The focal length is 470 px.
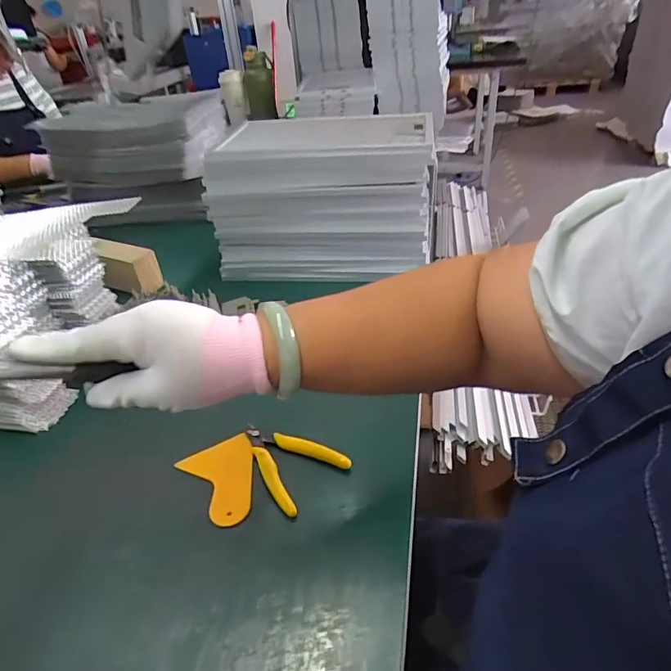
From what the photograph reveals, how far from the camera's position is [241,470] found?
18.31 inches

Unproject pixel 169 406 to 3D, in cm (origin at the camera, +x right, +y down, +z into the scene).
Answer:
(-11.0, 4.7, 31.3)

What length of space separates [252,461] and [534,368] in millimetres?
281

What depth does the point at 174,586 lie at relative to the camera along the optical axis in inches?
15.33

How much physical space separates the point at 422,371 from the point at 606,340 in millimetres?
141

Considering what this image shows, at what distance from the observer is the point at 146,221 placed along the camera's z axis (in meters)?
1.004

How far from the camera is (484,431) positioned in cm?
68.2

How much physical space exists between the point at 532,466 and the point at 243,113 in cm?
162.5

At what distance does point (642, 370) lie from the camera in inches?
8.64

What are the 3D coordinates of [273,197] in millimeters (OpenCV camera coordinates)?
(-91, -203, 693)

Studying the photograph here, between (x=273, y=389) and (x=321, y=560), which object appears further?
(x=321, y=560)

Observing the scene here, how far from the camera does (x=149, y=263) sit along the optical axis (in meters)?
0.743

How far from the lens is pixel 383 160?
649 millimetres

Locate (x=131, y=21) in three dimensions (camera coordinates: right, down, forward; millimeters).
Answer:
(-187, -287, 430)

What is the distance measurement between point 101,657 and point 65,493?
19.2 cm

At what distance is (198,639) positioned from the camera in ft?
1.151

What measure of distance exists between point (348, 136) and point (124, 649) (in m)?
0.740

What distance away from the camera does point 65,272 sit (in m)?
0.584

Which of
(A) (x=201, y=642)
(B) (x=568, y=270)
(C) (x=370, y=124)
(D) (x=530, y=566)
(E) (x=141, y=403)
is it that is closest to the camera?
(D) (x=530, y=566)

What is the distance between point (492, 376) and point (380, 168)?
389 mm

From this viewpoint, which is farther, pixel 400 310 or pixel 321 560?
pixel 321 560

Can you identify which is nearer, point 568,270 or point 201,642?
point 568,270

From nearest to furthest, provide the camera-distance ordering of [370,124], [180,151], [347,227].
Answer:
[347,227] < [370,124] < [180,151]
